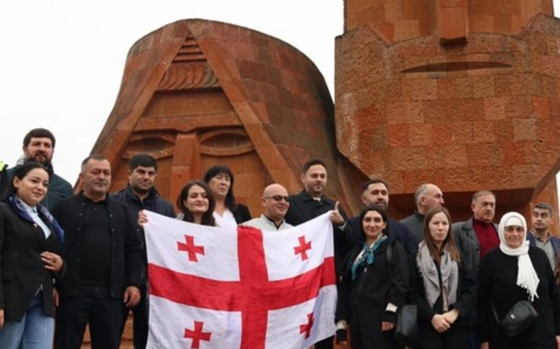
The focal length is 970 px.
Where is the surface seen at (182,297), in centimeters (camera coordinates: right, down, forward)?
(-68, 87, 685)

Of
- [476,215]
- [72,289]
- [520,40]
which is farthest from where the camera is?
[520,40]

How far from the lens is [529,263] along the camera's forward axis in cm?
645

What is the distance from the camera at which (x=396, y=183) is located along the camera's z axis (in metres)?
11.3

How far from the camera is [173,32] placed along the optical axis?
12.7 metres

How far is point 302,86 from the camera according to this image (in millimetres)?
13062

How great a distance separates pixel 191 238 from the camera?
686cm

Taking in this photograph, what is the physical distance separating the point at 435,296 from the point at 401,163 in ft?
16.6

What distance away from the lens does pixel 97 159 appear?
658cm

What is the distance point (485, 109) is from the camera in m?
11.3

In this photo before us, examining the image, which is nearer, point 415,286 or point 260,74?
point 415,286

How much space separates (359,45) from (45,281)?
702 cm

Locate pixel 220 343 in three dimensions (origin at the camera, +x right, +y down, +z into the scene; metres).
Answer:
(-0.41, 1.18, 6.77)

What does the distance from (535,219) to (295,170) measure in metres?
4.50

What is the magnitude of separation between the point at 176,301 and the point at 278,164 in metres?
5.06

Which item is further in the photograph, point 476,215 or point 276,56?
point 276,56

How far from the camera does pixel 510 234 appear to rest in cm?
650

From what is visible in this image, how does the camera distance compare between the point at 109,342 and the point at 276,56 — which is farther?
the point at 276,56

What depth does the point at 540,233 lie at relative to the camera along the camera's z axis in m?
7.62

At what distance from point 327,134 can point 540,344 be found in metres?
6.78

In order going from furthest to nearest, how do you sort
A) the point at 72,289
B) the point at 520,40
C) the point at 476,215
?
1. the point at 520,40
2. the point at 476,215
3. the point at 72,289

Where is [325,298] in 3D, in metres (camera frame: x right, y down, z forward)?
(0.34, 0.92, 7.12)

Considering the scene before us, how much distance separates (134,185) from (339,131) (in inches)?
206
